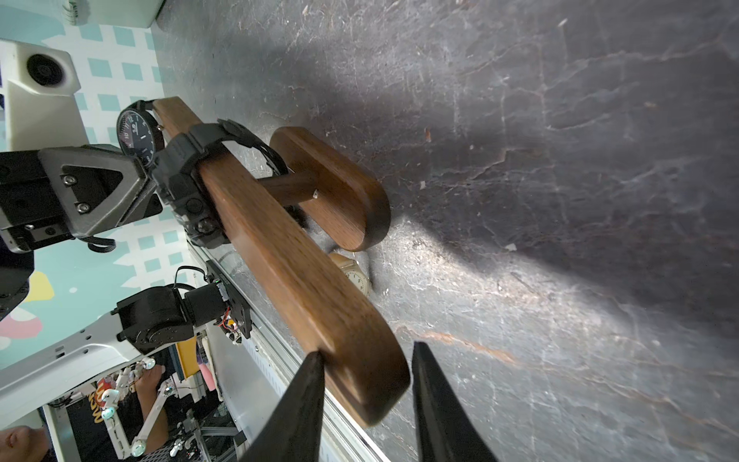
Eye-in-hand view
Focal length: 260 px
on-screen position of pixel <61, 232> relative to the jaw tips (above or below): above
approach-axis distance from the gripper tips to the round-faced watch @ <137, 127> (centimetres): 13.7
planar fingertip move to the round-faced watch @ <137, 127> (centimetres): 17.0 to the left, then 6.2 up
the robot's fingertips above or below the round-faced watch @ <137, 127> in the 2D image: below
